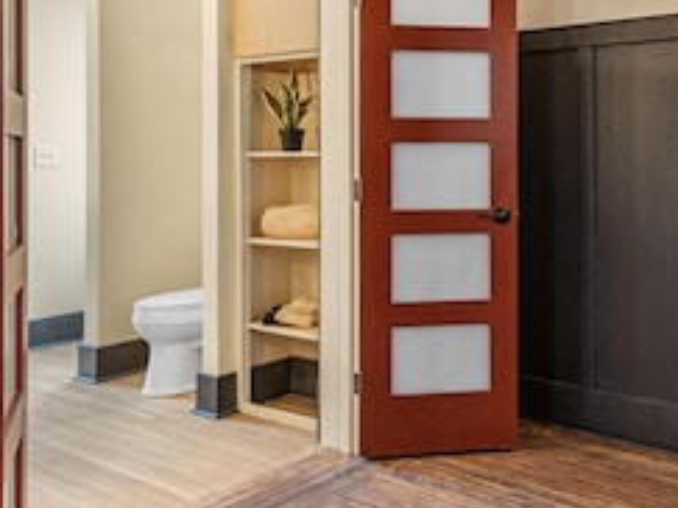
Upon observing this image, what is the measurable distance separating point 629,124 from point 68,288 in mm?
4068

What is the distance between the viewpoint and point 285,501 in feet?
10.2

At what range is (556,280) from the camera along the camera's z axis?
3.53 m

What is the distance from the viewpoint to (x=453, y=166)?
3.25 metres

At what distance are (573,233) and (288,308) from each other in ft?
4.87

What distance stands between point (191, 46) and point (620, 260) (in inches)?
121

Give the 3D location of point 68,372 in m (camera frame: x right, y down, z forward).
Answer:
(-1.43, 0.62, 5.16)

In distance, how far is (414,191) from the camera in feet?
10.7

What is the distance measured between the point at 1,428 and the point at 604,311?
231cm

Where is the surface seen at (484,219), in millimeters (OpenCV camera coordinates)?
(617, -145, 3251)

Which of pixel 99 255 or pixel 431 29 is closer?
pixel 431 29

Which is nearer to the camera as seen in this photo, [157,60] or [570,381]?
[570,381]

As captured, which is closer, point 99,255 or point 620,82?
point 620,82

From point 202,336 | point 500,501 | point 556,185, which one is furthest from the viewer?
point 202,336

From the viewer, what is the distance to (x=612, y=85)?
3.20 meters

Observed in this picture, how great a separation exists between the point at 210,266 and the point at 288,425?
2.78 feet

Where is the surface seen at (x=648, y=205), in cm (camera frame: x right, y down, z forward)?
(132, -19, 314)

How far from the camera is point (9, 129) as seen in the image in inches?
81.7

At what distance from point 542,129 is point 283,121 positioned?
1369 millimetres

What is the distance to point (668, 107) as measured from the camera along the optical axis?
302 centimetres

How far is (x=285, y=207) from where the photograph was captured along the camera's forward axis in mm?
4154

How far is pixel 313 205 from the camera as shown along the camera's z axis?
4.25 meters

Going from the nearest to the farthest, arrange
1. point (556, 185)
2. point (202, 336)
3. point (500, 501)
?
point (500, 501)
point (556, 185)
point (202, 336)
